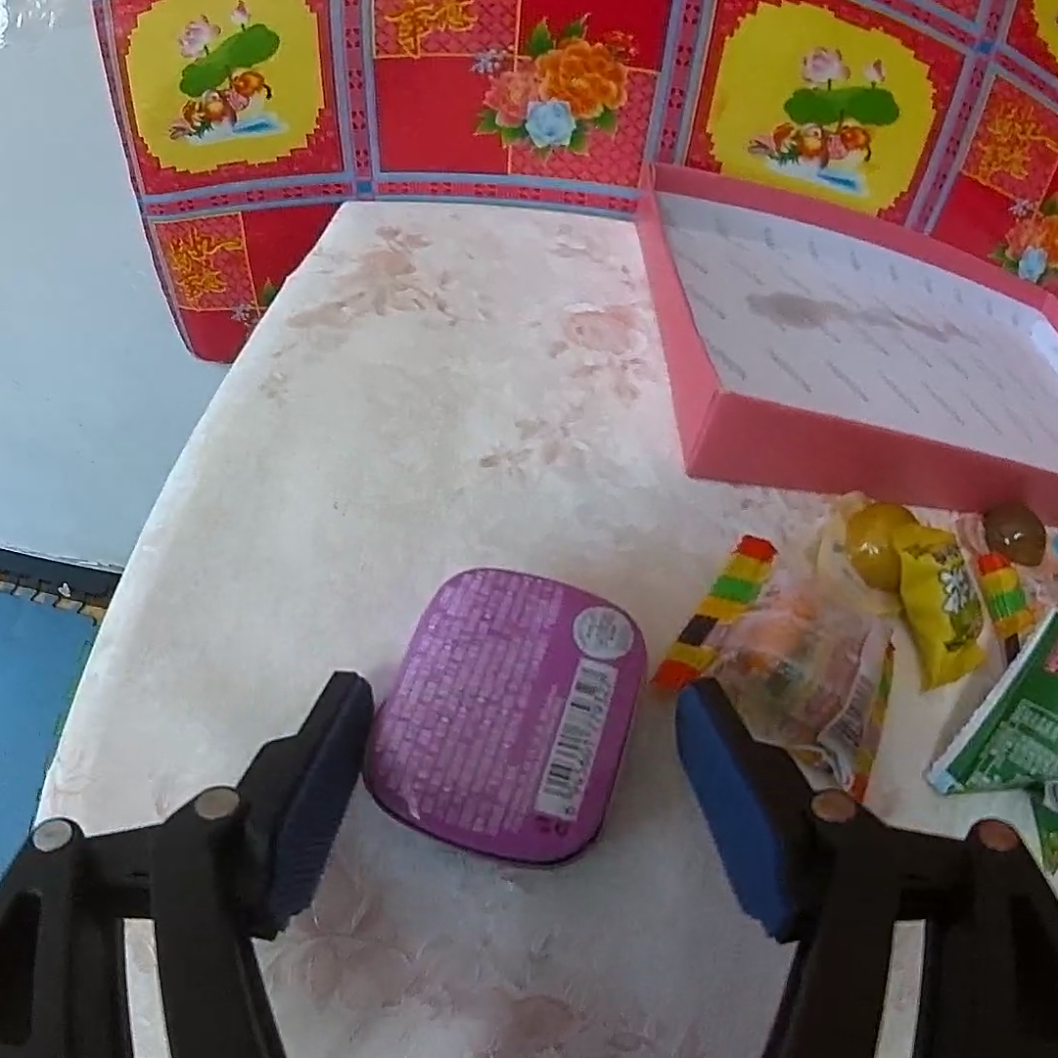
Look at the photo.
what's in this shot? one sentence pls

A gripper with blue pads is over a purple tin on a pale floral tablecloth, with wrapped sweets and a pink box to the right and a bright red and yellow patterned cover behind.

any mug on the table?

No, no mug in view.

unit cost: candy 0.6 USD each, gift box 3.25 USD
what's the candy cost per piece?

0.6 USD

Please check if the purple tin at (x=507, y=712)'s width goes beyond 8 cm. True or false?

false

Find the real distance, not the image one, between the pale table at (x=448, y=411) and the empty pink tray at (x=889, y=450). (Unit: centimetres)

13.3 cm

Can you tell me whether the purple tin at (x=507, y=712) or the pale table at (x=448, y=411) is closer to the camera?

the purple tin

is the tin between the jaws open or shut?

It's shut.

